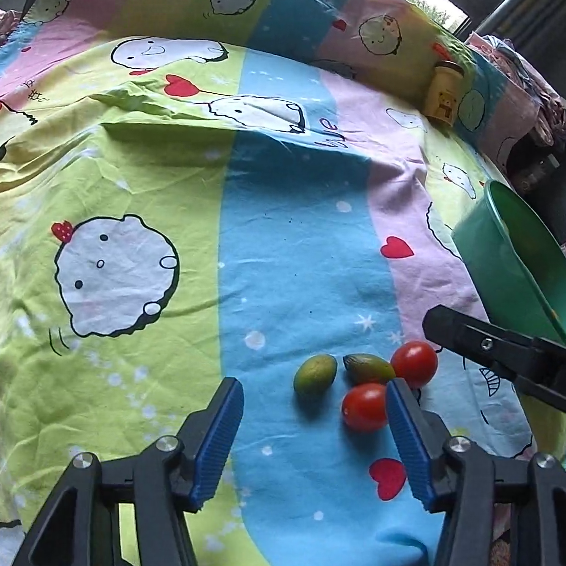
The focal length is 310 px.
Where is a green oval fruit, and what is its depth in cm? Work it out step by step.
Pixel: (314, 374)
Opposite edges: (297, 396), (333, 356)
Size in the image = sqrt((333 - 297)^2 + (396 - 356)^2) = 54 px
Actual size ≈ 2.7 cm
Distance = focal length * actual size / size in the image = 310 * 2.7 / 54 = 15.5 cm
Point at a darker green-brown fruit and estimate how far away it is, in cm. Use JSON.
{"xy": [368, 368], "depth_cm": 15.9}
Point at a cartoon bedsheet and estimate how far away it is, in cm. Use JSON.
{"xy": [129, 151], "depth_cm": 15.2}
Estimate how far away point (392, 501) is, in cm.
14.0
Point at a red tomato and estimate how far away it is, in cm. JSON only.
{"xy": [364, 406], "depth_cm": 13.9}
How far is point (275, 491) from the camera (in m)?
0.122
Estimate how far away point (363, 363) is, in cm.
16.0
